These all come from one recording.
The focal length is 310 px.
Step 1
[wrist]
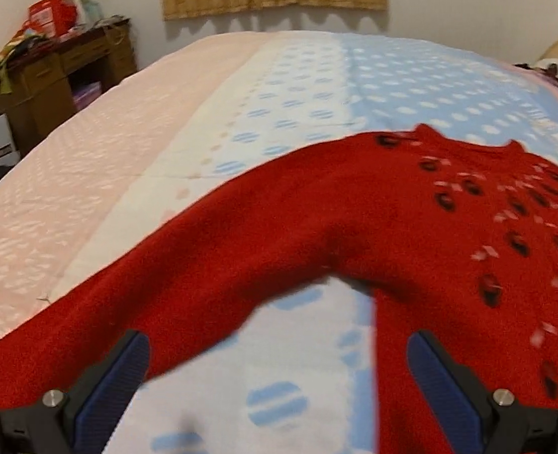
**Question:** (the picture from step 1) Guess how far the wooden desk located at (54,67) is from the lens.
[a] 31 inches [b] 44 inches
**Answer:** b

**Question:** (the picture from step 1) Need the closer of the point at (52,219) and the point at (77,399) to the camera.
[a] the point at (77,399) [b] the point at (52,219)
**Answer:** a

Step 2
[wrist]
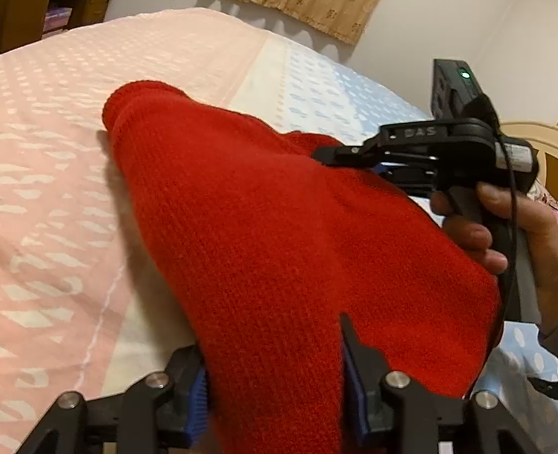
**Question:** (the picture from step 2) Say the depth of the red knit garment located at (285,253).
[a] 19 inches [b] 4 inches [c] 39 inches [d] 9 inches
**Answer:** b

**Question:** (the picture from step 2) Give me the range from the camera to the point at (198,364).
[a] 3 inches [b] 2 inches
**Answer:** a

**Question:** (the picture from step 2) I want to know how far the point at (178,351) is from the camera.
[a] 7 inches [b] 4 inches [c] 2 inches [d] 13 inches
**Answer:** b

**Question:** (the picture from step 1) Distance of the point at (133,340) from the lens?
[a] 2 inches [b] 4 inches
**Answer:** b

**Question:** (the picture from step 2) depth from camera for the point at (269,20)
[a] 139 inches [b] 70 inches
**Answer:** b

